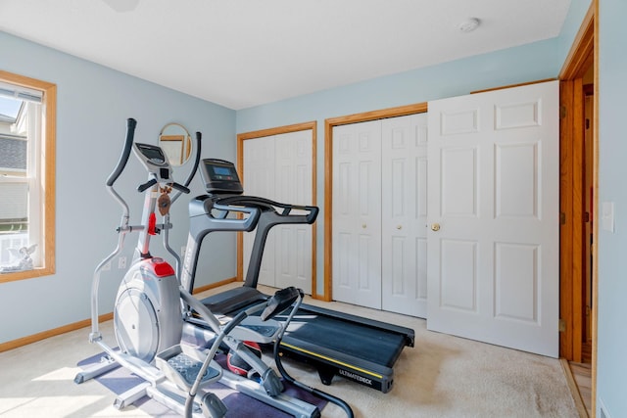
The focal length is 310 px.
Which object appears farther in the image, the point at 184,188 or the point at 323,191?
the point at 323,191

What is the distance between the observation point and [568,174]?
2.29 m

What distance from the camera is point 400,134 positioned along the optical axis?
3.17 metres

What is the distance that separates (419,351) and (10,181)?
11.8 feet

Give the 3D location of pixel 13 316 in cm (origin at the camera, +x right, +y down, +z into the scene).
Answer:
(-238, 86, 245)

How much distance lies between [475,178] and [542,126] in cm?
58

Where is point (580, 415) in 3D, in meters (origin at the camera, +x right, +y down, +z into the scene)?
(1.46, 1.13, 1.68)

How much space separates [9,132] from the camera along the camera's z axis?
2547mm

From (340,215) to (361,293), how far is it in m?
0.90

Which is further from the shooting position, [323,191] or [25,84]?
[323,191]

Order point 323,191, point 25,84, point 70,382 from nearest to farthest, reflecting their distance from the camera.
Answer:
point 70,382
point 25,84
point 323,191

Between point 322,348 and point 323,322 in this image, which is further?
point 323,322

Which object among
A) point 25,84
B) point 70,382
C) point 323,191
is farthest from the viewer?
point 323,191

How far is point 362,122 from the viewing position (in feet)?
11.1

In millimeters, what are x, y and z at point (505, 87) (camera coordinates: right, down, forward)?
(1603, -1017, 2584)

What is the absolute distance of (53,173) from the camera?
2.65 m

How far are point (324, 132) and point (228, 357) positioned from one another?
2525mm

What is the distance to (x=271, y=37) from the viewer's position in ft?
8.12

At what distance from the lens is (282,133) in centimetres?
401

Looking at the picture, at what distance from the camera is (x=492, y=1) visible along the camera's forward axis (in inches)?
79.9

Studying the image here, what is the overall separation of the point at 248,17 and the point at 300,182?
6.53 feet

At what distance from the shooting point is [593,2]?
57.9 inches

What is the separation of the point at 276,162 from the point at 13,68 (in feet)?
8.37
